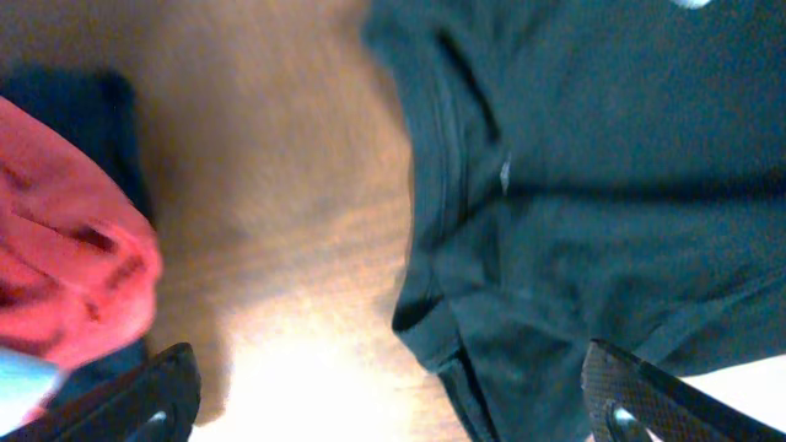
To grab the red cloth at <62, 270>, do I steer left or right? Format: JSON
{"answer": "left"}

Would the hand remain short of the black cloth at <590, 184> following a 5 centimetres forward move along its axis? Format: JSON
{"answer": true}

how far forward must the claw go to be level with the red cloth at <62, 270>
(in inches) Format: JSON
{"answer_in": 2.7}

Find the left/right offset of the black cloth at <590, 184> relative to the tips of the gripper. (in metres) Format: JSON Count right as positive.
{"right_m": 0.089}

